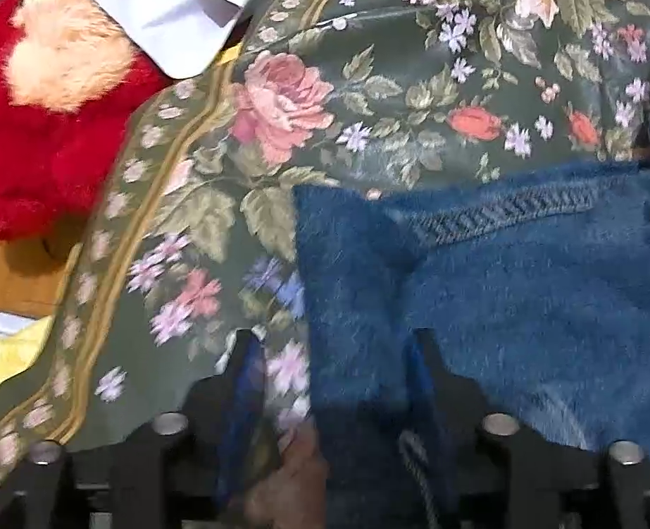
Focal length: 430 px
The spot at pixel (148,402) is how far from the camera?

In camera coordinates, the spot at pixel (148,402) has a depth of 11.9 centimeters.

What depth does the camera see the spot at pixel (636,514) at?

The depth of the spot at pixel (636,514) is 5.1 centimeters.

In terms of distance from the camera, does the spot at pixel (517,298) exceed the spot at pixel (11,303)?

No.

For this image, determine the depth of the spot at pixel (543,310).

The camera sees the spot at pixel (543,310) at a depth of 12.5 centimeters.

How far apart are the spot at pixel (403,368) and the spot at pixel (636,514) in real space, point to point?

The 3D distance between the spot at pixel (403,368) and the spot at pixel (636,514) comes to 7.1 centimeters.

